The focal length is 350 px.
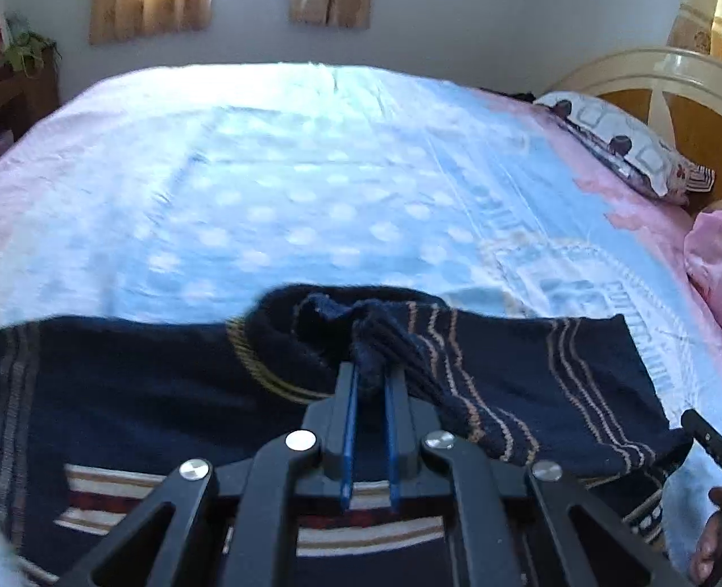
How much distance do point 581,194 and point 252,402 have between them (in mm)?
655

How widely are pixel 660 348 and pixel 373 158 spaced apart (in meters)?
0.485

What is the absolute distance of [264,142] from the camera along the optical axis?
0.484 meters

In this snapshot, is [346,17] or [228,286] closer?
[228,286]

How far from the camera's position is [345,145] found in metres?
0.510

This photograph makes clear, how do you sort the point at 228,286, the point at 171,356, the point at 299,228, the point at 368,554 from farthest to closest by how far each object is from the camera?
the point at 299,228
the point at 228,286
the point at 171,356
the point at 368,554

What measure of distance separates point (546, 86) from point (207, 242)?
6.046ft

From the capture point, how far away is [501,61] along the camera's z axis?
5.297 ft

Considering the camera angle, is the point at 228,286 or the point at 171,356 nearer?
the point at 171,356

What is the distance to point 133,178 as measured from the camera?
383 mm

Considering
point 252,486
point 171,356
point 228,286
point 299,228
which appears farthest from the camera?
point 299,228

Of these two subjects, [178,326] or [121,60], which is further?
[121,60]

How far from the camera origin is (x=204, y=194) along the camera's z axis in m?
0.380

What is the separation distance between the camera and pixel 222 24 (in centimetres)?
130.6

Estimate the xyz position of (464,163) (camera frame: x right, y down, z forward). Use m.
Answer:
(0.169, -0.213, 0.529)

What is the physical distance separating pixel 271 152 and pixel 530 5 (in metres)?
2.020

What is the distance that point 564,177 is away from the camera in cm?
59.0

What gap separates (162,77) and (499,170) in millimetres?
944

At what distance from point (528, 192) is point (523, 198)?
0.105 ft

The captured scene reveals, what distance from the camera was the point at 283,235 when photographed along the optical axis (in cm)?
34.8

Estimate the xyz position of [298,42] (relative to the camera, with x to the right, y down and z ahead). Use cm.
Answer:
(-33.9, -130.7, 145.8)

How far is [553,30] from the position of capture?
1221mm

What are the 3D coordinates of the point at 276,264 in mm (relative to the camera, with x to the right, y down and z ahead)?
(-79, -27, 319)
